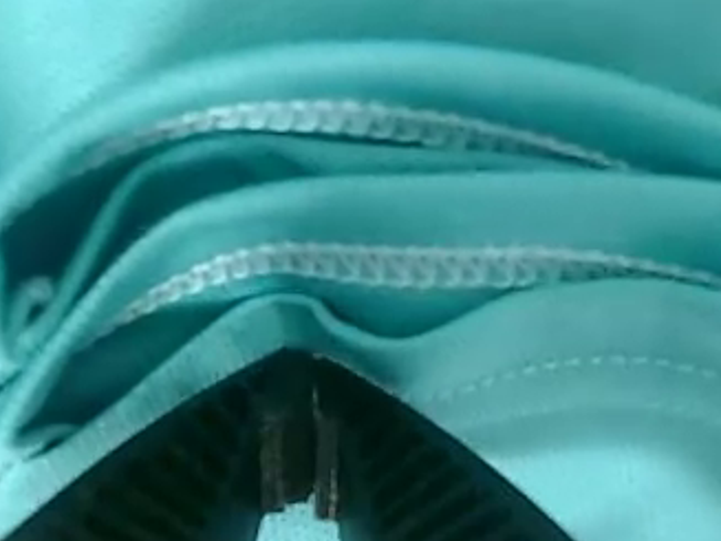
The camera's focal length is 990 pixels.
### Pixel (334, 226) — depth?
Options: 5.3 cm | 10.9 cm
10.9 cm

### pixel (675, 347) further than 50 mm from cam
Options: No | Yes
Yes

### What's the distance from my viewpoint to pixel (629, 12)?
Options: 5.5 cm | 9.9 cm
9.9 cm

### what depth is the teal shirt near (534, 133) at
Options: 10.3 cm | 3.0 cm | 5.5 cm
10.3 cm

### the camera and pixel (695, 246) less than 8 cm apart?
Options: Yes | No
No

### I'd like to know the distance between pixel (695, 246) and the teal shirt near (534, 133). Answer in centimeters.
2.3 cm

